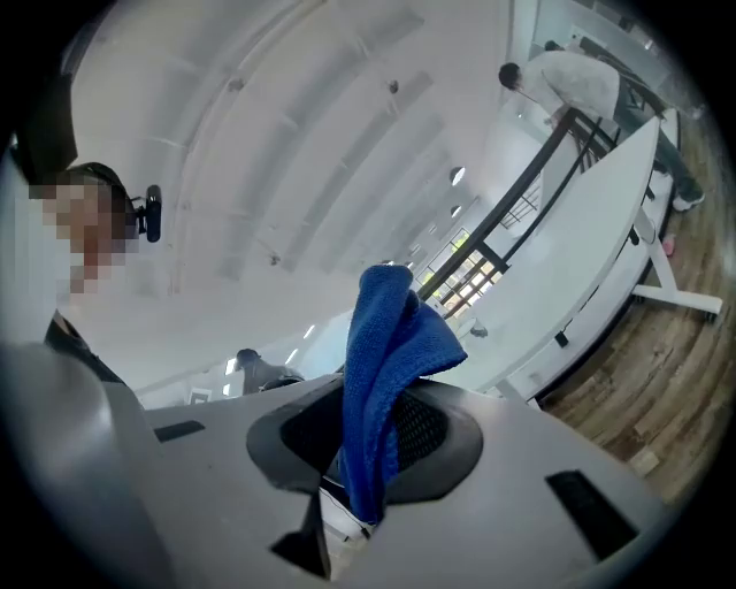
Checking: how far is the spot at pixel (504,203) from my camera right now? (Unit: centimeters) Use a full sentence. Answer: The spot at pixel (504,203) appears at a camera distance of 77.1 cm.
